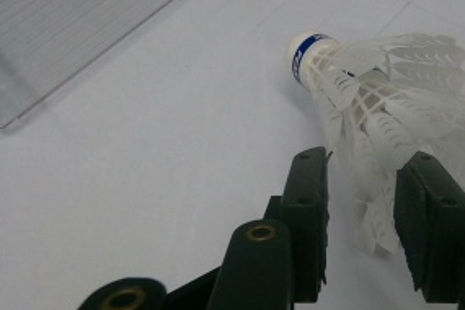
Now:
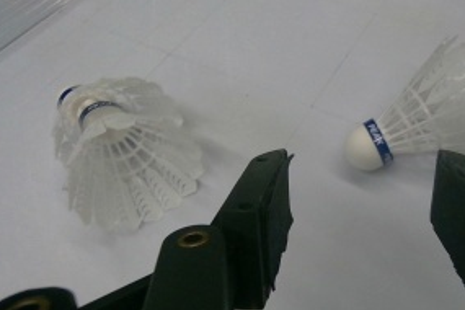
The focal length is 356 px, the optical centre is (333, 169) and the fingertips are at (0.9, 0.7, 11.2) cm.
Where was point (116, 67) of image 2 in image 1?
[339, 14]
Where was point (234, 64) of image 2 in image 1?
out of view
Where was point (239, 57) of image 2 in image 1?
out of view
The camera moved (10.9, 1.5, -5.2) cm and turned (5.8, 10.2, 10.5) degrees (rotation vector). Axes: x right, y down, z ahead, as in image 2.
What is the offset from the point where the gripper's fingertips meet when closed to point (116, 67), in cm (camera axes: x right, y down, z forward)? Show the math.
Same point in image 1: (339, 14)
Lens distortion: small
Without the rotation = (339, 14) rotated by (-5.8, -10.2, -10.5) degrees = (252, 60)
Disparity in x = 252 - 116 = 136 px
Pixels from centre = 252 - 333 = -81 px
Depth = (focal length · move right - pixels from centre · move ahead) / disparity = (356 · 10.9 - (-81) · (-5.2)) / 136 = (3880.4 - 421.2) / 136 = 3459.2 / 136 = 25.4 cm
Right of the camera ≈ -15.7 cm
Down from the camera ≈ -7.3 cm
Offset = (right, down, depth) - fingertips = (-15.7, -7.3, 25.4) - (0.9, 0.7, 11.2) = (-16.6, -8.0, 14.2) cm
Between the fingers? no
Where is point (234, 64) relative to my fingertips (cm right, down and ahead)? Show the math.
Same point in image 1: out of view, so can't triangulate
Depth by eye ≈ 25.2 cm
Right of the camera = (x - centre x) · depth / focal length = (234 - 333) · 25.2 / 356 = -7.0 cm
Down from the camera = (y - centre y) · depth / focal length = (64 - 169) · 25.2 / 356 = -7.4 cm
Offset = (right, down, depth) - fingertips = (-7.0, -7.4, 25.2) - (0.9, 0.7, 11.2) = (-7.9, -8.1, 14.0) cm
Between the fingers? no
